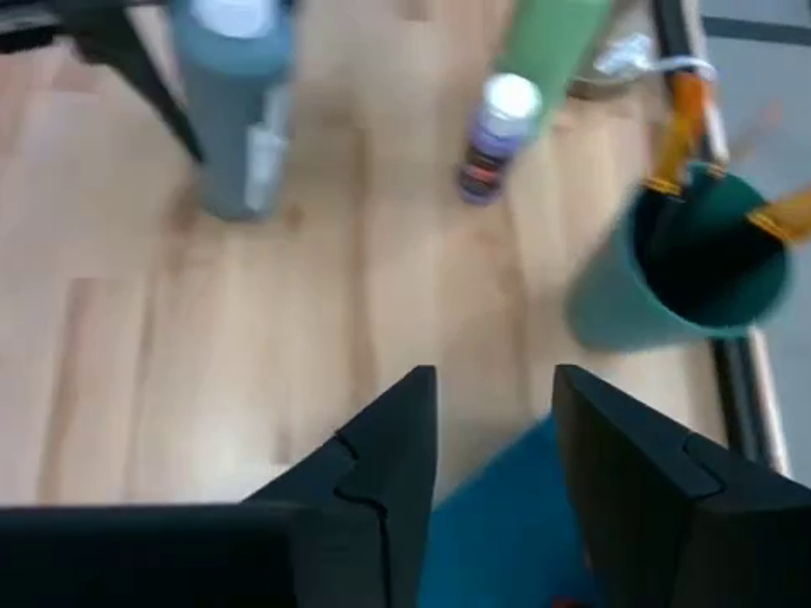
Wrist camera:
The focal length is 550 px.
1. Where, left or right, would the green bottle at x=556, y=26 be in a top-bottom flipped copy of the picture?
Right
2. Which direction should a lid resting on the small purple bottle at x=504, y=124 be shifted in the image to cover the grey white-capped bottle at x=230, y=32 instead, left or right?
Left
3. Would nudging the grey white-capped bottle at x=230, y=32 rightward in the camera's view give it more room from the small purple bottle at x=504, y=124?
No
4. In the picture, is moving to the teal cup at x=620, y=320 from the centre a move towards or away from the right edge?
Towards
